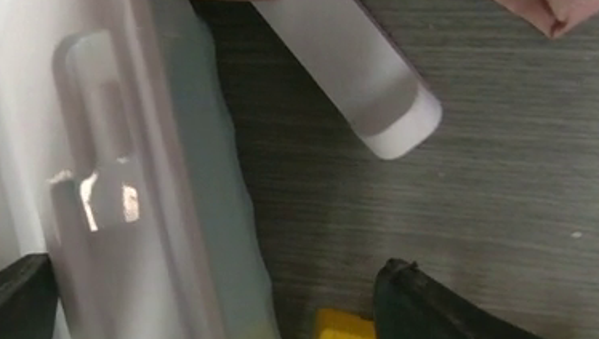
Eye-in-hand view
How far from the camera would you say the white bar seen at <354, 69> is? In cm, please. 25cm
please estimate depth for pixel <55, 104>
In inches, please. 5in
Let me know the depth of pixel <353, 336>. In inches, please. 11in
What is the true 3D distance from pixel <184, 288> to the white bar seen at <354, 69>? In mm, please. 135mm
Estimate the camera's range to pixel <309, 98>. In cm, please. 28cm
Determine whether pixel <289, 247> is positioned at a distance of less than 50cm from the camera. Yes
